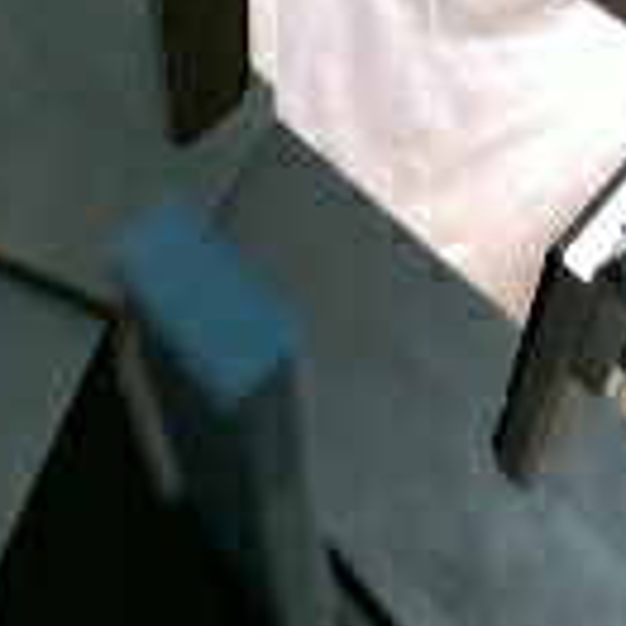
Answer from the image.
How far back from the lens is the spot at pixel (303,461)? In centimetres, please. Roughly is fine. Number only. 14
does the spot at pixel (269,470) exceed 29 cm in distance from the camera No.
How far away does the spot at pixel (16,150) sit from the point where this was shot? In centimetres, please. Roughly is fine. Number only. 42
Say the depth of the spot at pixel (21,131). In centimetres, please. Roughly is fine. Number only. 43
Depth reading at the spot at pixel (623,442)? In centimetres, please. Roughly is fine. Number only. 45
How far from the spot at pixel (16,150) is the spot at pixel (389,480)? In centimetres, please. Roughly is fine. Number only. 25
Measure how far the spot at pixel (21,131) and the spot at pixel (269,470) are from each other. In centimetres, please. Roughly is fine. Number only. 35
